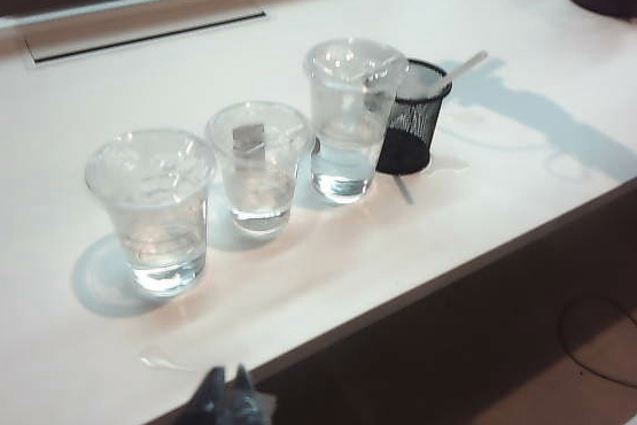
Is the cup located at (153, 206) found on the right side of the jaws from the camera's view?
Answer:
No
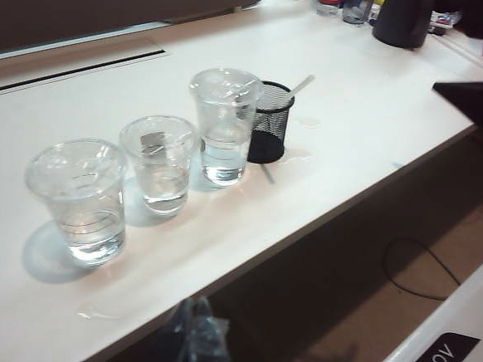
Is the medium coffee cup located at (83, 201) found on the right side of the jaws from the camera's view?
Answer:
No
